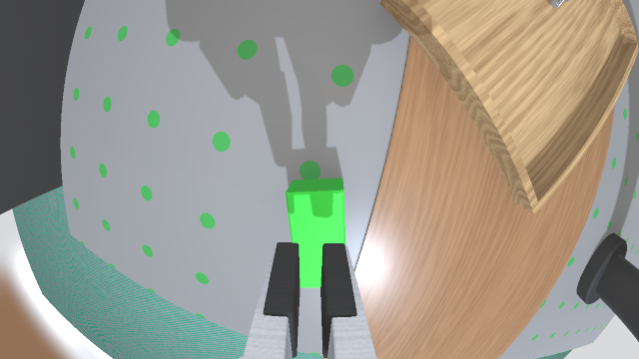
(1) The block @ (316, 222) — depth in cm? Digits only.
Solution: 11.8
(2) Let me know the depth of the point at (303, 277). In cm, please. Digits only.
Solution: 12.8
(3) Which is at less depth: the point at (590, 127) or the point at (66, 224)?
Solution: point at (590, 127)
